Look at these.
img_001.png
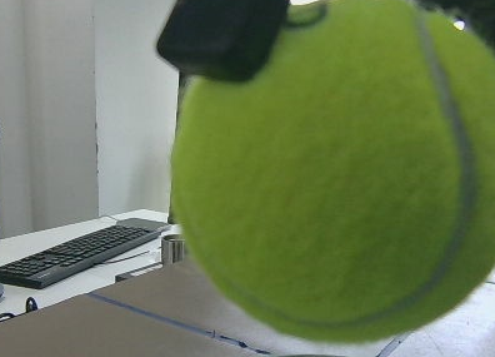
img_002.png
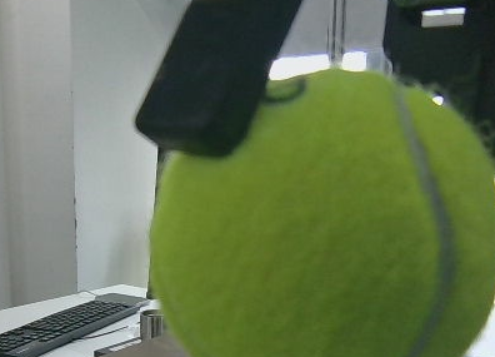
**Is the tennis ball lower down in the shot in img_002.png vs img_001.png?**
yes

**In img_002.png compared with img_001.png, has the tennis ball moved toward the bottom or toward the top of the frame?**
toward the bottom

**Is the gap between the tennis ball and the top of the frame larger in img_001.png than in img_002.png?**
no

